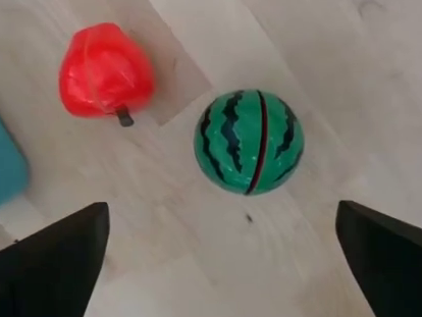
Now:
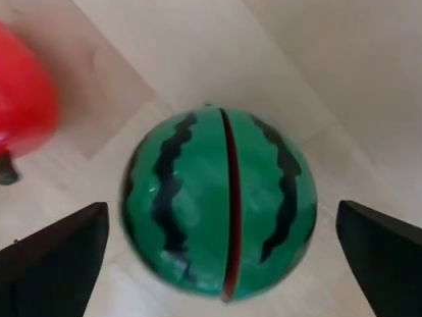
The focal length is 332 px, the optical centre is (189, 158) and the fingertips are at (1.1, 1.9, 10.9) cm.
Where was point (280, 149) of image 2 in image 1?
[289, 114]
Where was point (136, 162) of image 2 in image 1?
[210, 110]
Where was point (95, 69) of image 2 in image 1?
[175, 70]
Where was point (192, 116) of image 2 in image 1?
[241, 90]
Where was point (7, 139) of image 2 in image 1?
[130, 98]
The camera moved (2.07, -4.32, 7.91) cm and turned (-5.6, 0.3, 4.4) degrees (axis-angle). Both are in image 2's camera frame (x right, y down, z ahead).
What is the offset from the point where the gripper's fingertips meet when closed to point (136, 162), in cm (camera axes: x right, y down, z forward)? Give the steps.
Same point in image 1: (210, 110)
Lens distortion: small
Corrected for the turn = (210, 110) rotated by (5.6, -0.3, -4.4) degrees = (204, 75)
Disparity in y = 75 - 162 = -87 px
Pixels from centre = 75 - 158 = -83 px
Depth = (focal length * move down - pixels from centre * move ahead) / disparity = (332 * (-4.32) - (-83) * 7.91) / (-87) = (-1434.24 - (-656.53)) / (-87) = -777.71 / (-87) = 8.9 cm
Right of the camera = (x - centre x) * depth / focal length = (136 - 189) * 8.9 / 332 = -1.4 cm
Down from the camera = (y - centre y) * depth / focal length = (162 - 158) * 8.9 / 332 = 0.1 cm
From the fingertips = (right, down, depth) - fingertips = (-1.4, 0.1, 8.9) - (1.1, 1.9, 10.9) = (-2.5, -1.8, -2.0) cm
Between the fingers? no
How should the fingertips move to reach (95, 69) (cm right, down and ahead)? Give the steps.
Same point in image 1: (175, 70)
Lens distortion: small
Corrected for the turn = (175, 70) rotated by (5.6, -0.3, -4.4) degrees = (165, 36)
Disparity in x = 165 - 95 = 70 px
Pixels from centre = 165 - 189 = -24 px
Depth = (focal length * move right - pixels from centre * move ahead) / disparity = (332 * 2.07 - (-24) * 7.91) / 70 = (687.24 - (-189.84)) / 70 = 877.08 / 70 = 12.5 cm
Right of the camera = (x - centre x) * depth / focal length = (95 - 189) * 12.5 / 332 = -3.5 cm
Down from the camera = (y - centre y) * depth / focal length = (69 - 158) * 12.5 / 332 = -3.4 cm
From the fingertips = (right, down, depth) - fingertips = (-3.5, -3.4, 12.5) - (1.1, 1.9, 10.9) = (-4.6, -5.3, 1.6) cm
Between the fingers? no
